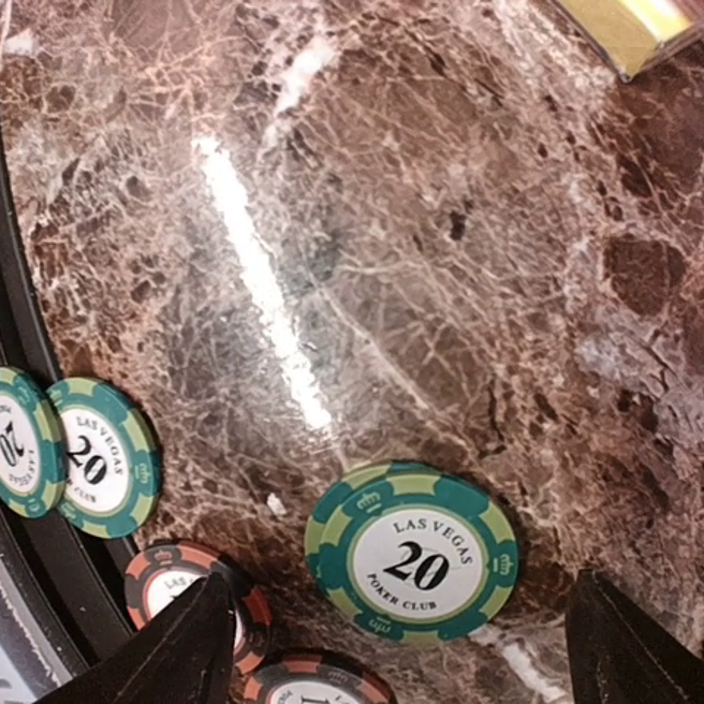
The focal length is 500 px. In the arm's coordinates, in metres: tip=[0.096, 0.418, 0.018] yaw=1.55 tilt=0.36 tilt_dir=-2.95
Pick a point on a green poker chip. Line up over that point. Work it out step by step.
Green poker chip: pixel (19, 439)
Where the gripper would land: (401, 602)
Gap right in the picture ~ -0.094 m
Gap up in the picture ~ 0.030 m
Picture right, in the arm's axes = (cos(yaw), sin(yaw)) = (cos(1.55), sin(1.55)) = (0.021, 1.000)
Picture up, in the arm's axes = (-sin(yaw), cos(yaw)) = (-1.000, 0.021)
Move = gap right * picture right + gap up * picture up = -0.094 * (0.021, 1.000) + 0.030 * (-1.000, 0.021) = (-0.032, -0.093) m
New position = tip + move = (0.096, 0.418) + (-0.032, -0.093) = (0.064, 0.325) m
Length of the move = sqrt((-0.032)**2 + (-0.093)**2) = 0.098 m
Lined up to begin with (within 0.02 m)? 0.098 >= 0.02, so no
